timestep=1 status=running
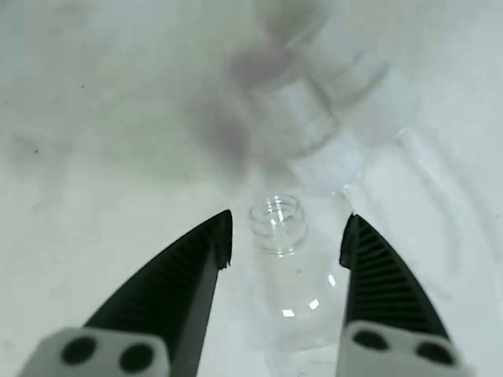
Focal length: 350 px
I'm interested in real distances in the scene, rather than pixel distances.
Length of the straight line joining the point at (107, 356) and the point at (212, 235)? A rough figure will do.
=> around 6 cm
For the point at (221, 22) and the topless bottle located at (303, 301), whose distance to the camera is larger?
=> the topless bottle located at (303, 301)
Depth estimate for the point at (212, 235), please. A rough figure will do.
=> around 12 cm
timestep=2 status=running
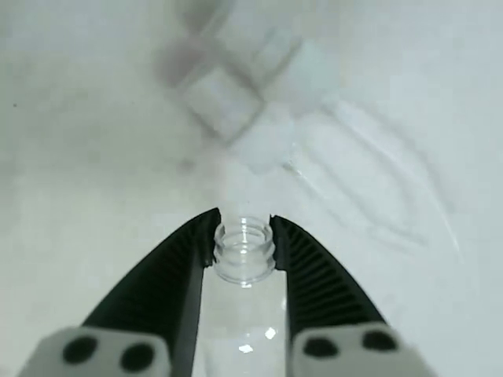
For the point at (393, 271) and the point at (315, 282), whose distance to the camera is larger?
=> the point at (393, 271)
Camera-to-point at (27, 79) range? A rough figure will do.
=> around 12 cm
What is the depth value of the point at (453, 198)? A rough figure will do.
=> around 16 cm
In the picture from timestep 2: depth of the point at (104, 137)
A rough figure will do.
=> around 14 cm
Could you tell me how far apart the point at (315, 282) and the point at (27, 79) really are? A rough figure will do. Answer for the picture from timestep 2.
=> around 12 cm
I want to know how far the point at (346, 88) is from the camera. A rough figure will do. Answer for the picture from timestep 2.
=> around 13 cm
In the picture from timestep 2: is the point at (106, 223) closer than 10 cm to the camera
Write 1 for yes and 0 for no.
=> 0
